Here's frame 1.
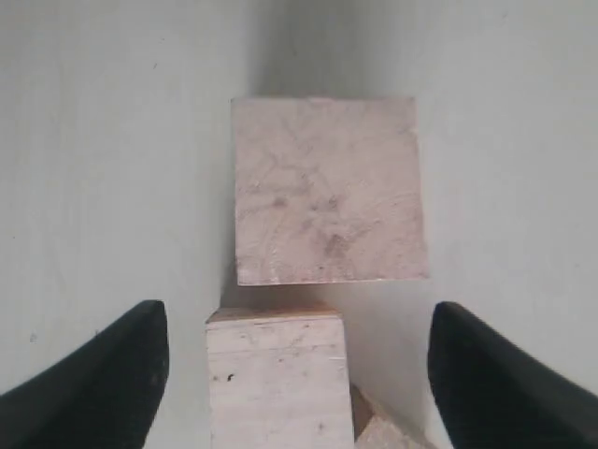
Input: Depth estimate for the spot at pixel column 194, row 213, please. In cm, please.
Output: 26.3 centimeters
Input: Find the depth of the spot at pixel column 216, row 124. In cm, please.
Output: 26.7 centimeters
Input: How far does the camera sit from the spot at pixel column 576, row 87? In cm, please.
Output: 27.4 centimeters
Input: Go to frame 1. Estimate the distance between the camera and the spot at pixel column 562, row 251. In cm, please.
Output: 26.5 centimeters
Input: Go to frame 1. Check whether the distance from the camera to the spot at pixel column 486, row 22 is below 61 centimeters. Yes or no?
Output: Yes
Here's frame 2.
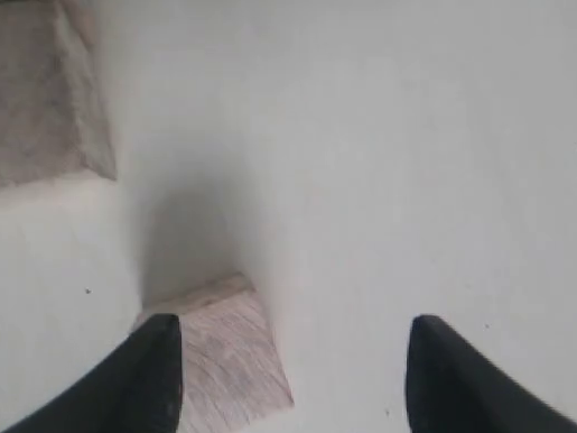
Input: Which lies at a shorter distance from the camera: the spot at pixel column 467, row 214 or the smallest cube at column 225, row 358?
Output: The smallest cube at column 225, row 358
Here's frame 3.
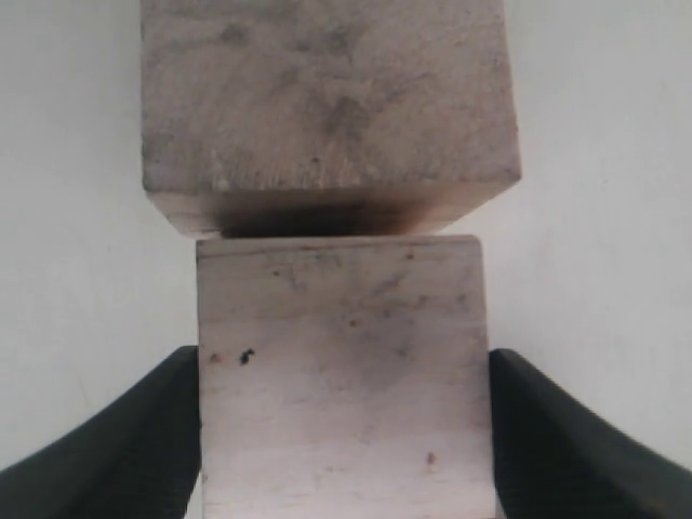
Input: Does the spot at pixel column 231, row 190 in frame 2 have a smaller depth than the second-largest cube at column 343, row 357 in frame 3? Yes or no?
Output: No
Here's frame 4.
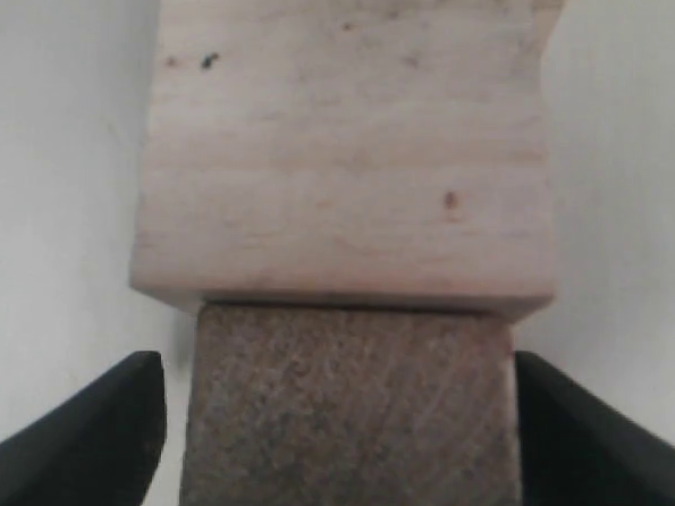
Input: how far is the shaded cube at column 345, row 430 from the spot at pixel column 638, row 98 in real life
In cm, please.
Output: 10.7 centimeters
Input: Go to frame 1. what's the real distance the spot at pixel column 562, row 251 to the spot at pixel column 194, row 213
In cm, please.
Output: 21.1 centimeters
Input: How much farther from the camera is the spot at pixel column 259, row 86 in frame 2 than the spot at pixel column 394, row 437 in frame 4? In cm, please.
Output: 13.0 centimeters
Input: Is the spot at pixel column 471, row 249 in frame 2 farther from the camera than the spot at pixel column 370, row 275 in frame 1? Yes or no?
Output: Yes
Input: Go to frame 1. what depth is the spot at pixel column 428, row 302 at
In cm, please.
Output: 25.9 centimeters
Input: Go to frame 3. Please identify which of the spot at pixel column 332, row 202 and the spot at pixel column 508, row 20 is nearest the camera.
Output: The spot at pixel column 332, row 202
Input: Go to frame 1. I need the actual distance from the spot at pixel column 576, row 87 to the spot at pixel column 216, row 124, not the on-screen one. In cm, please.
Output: 21.3 centimeters
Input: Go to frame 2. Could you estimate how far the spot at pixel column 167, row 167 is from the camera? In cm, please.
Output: 19.6 centimeters
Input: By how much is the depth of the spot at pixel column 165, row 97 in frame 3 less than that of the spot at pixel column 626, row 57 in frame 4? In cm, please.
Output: 6.0 centimeters
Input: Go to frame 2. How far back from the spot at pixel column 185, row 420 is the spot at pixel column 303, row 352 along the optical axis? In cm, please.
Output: 5.3 centimeters
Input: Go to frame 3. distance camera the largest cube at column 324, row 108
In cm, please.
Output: 7.5 centimeters
